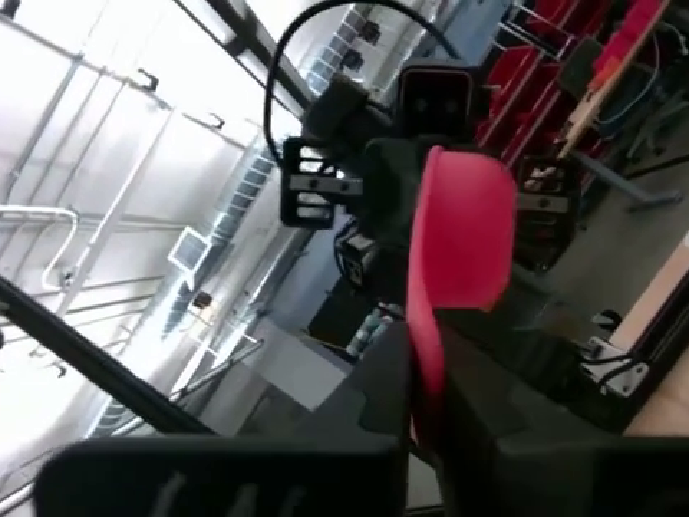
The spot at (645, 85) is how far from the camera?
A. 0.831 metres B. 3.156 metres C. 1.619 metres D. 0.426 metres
B.
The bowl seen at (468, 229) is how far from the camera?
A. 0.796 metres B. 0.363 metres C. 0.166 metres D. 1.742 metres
C.
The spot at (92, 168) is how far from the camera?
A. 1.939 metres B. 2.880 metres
B.
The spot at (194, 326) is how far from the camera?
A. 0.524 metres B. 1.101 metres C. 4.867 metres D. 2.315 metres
C.
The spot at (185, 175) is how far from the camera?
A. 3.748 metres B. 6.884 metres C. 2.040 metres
A.
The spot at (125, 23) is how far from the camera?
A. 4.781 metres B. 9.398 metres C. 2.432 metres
C.
